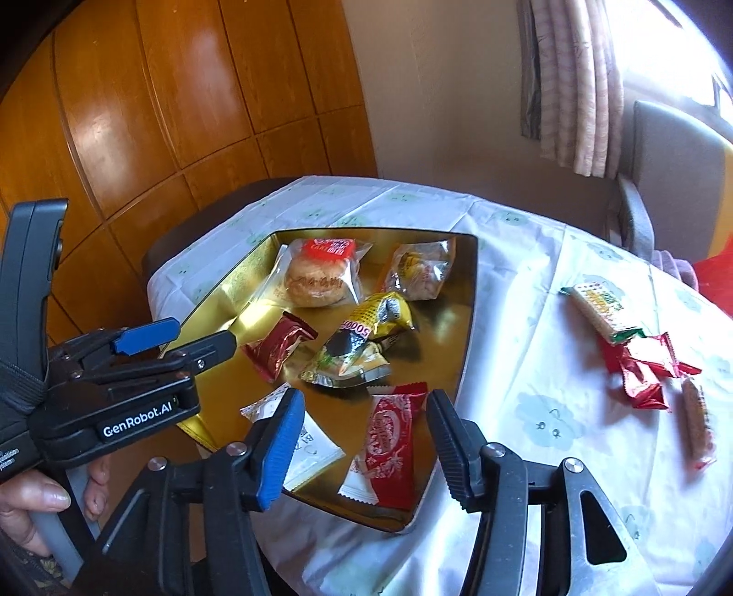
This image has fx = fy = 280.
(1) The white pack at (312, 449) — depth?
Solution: 186 mm
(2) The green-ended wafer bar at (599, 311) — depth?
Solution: 208 mm
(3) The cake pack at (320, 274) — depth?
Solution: 283 mm
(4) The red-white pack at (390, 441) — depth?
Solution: 173 mm
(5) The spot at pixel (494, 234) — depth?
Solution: 364 mm
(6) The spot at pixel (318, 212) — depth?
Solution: 515 mm
